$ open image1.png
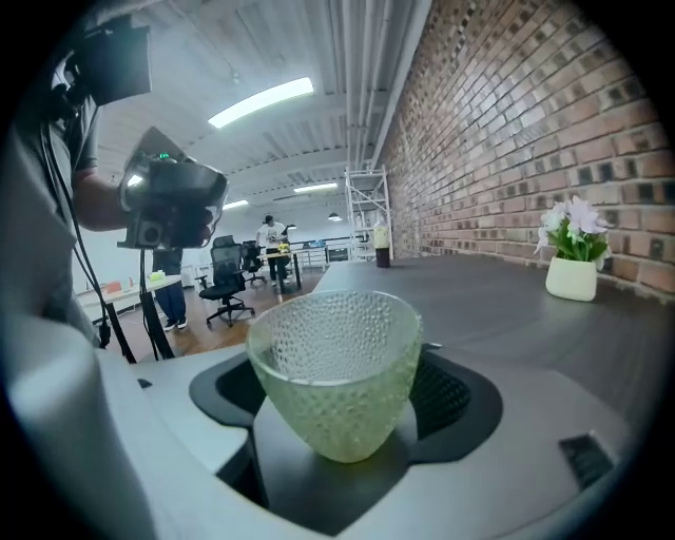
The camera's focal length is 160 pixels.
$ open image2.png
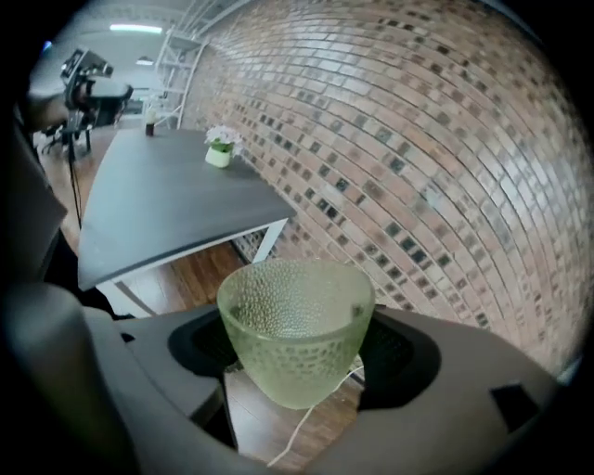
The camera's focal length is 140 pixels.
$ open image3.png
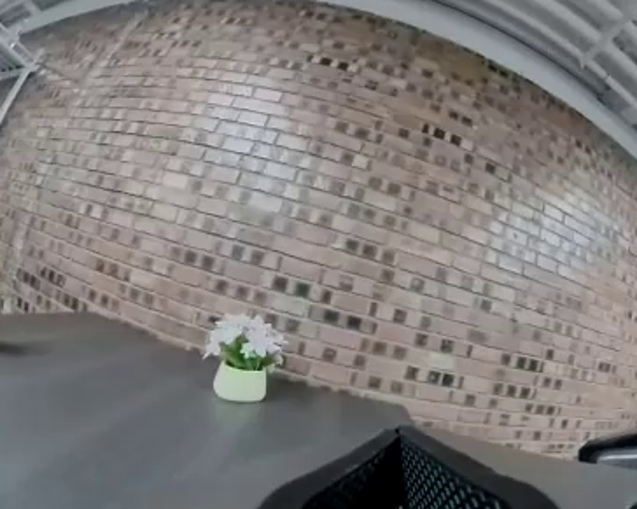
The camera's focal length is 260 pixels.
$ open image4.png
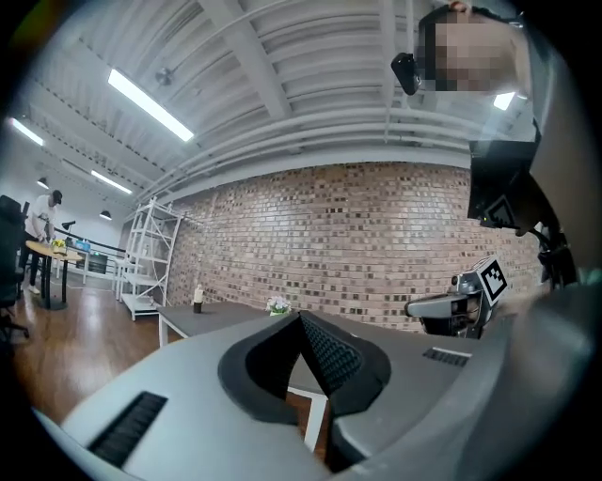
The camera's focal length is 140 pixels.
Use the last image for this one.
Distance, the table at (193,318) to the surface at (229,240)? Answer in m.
1.09m or so.
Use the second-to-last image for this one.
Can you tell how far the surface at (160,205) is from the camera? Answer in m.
0.97m.
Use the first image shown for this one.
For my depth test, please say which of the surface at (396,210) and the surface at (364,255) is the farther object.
The surface at (364,255) is further away.
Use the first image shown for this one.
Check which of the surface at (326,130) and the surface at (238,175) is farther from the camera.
The surface at (238,175), it's more distant.
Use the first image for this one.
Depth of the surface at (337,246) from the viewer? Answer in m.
The depth is 4.88m.
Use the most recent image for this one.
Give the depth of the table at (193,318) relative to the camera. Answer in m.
It's 0.73m away.
